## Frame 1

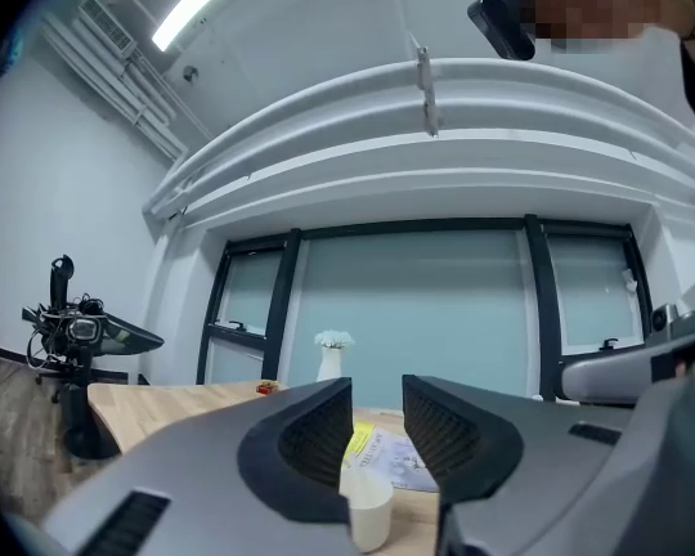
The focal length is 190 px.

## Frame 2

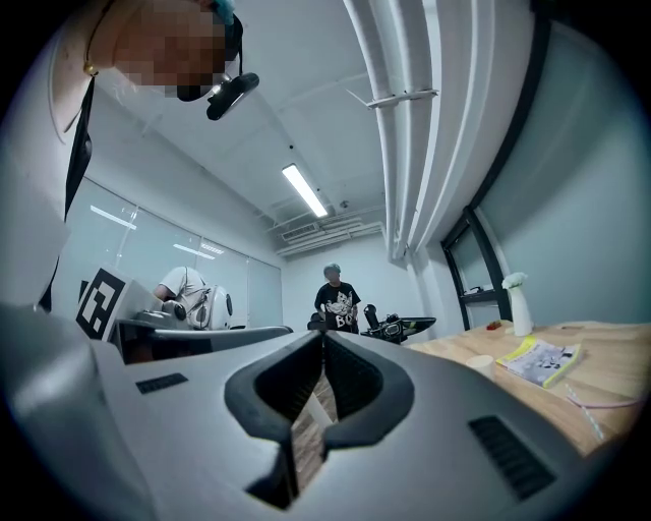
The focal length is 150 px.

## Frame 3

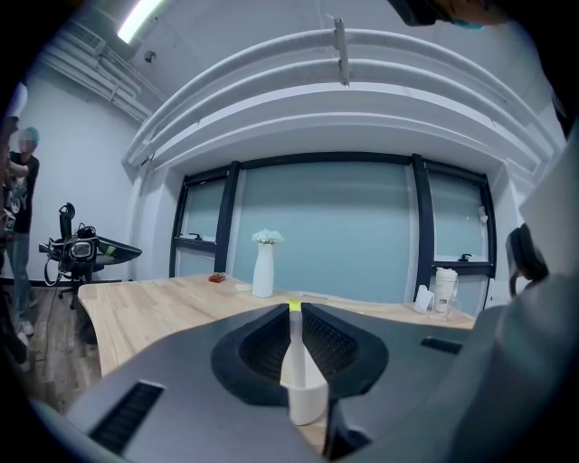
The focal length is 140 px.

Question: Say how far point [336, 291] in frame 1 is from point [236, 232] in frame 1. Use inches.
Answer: About 46.0 in

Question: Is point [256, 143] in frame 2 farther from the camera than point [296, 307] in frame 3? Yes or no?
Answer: Yes

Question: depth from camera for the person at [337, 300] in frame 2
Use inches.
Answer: About 68.9 in

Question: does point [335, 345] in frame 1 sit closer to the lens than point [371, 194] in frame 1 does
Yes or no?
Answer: Yes

